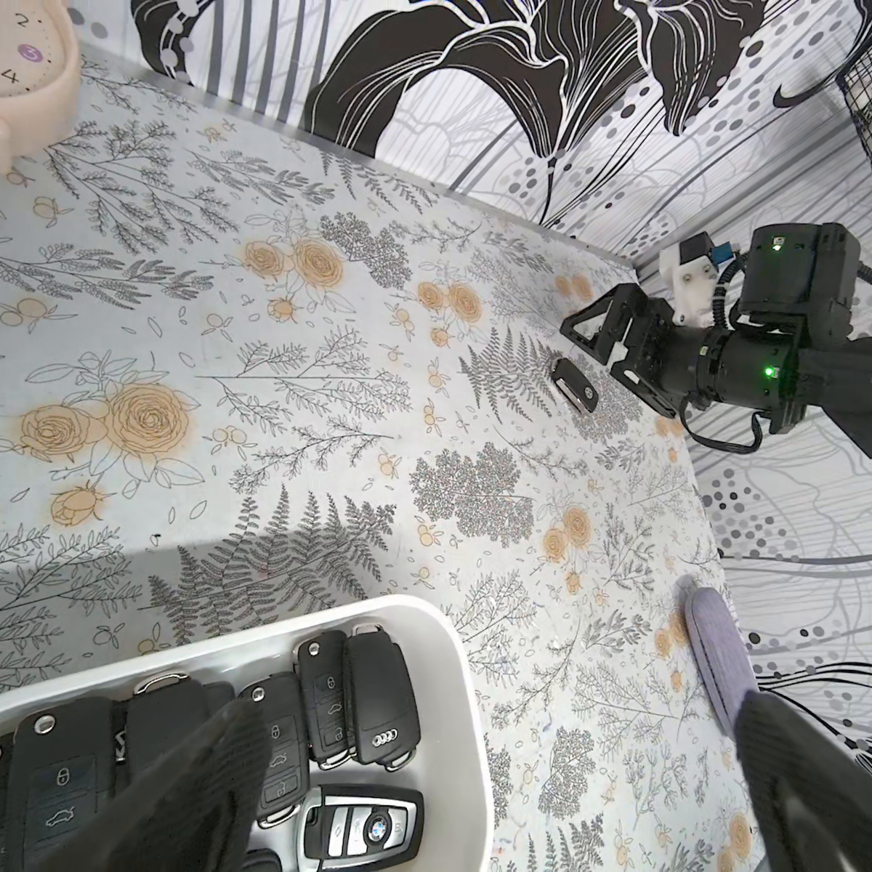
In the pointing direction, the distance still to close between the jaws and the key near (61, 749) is 67 mm.
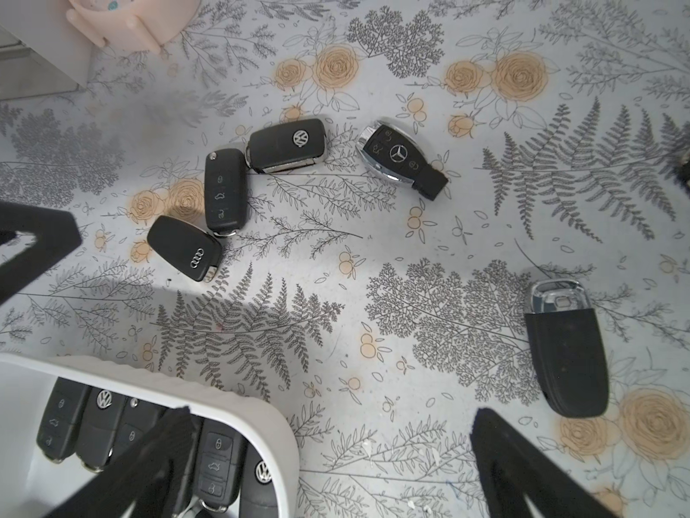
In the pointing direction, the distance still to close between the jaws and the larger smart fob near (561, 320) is 87 mm.
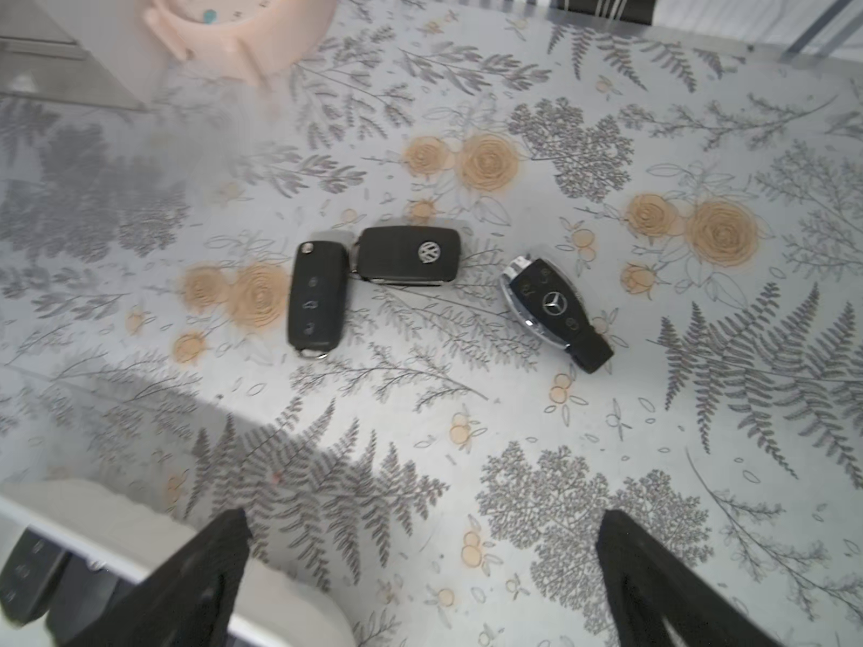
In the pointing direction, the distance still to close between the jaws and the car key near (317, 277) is 147 mm.
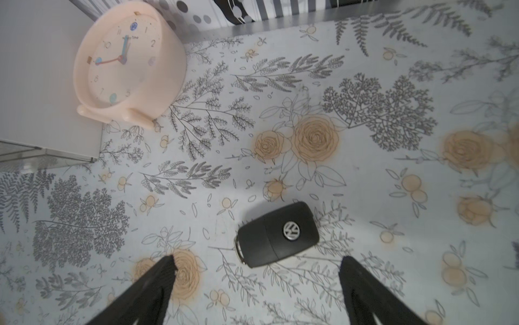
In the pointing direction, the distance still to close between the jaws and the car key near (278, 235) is 40 mm.
